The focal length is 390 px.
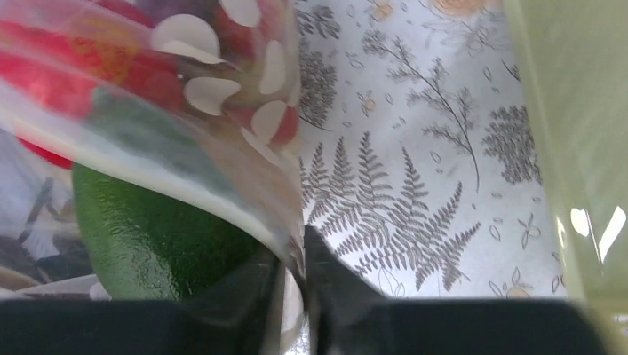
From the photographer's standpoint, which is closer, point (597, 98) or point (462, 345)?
point (462, 345)

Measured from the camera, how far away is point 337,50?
288mm

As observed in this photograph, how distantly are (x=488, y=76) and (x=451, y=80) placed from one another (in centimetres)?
2.2

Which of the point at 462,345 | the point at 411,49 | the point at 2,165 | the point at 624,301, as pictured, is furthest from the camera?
the point at 2,165

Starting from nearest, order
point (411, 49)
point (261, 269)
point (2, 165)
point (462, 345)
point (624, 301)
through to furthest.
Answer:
1. point (462, 345)
2. point (261, 269)
3. point (624, 301)
4. point (411, 49)
5. point (2, 165)

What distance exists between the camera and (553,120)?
22.7 cm

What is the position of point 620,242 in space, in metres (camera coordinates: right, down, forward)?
(0.167, 0.036, 0.215)

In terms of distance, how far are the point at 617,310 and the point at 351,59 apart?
0.22m

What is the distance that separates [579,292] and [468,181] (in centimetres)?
8.7

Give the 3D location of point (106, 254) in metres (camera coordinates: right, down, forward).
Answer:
(-0.061, 0.023, 0.110)

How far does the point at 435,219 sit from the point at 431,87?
3.45 inches

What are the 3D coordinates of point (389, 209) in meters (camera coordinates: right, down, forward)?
(0.053, 0.022, 0.273)

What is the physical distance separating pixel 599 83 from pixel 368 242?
0.17m

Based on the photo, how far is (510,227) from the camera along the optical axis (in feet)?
0.79

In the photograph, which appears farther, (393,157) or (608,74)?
(393,157)

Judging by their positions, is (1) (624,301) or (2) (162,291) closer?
(2) (162,291)

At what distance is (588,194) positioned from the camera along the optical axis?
22.0cm

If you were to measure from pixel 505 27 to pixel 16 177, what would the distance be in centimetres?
58.9

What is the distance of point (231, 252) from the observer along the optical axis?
0.371 feet

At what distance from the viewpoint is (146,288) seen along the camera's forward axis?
10.9 centimetres

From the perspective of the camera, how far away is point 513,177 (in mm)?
238

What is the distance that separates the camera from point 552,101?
8.95 inches

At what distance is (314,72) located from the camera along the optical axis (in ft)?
0.97
